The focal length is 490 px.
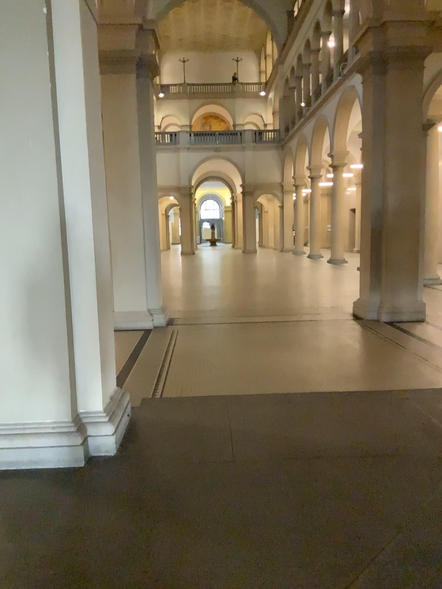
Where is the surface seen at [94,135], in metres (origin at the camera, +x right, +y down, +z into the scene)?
(-0.85, -1.03, 3.30)

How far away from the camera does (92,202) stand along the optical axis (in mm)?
3293

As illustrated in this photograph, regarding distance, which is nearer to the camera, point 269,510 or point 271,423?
point 269,510

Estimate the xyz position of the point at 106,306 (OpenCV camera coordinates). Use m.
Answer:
(-0.82, 0.13, 3.52)

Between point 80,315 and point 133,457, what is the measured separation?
1038mm

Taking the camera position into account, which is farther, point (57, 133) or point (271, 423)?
point (271, 423)

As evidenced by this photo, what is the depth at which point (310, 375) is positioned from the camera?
16.2 feet

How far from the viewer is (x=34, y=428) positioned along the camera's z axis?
3.29 metres

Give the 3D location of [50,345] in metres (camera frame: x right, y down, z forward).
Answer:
(-1.13, 0.38, 3.25)

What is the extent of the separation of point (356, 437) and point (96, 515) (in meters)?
1.91

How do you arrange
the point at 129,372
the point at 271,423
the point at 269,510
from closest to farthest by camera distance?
the point at 269,510 → the point at 271,423 → the point at 129,372

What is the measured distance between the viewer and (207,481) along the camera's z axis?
9.80ft

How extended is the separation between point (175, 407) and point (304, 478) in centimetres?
155

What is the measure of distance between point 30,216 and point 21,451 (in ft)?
5.11

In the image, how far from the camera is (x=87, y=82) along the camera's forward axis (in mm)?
3221

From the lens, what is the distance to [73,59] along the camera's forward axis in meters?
3.15

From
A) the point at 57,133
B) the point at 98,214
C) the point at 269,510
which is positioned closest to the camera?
the point at 269,510

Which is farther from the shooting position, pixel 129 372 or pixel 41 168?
pixel 129 372

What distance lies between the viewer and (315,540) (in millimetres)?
2408

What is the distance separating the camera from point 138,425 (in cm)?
389

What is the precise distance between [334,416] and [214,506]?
1.59 m

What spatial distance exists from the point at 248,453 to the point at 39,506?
136 centimetres

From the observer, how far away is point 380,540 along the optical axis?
7.87 feet
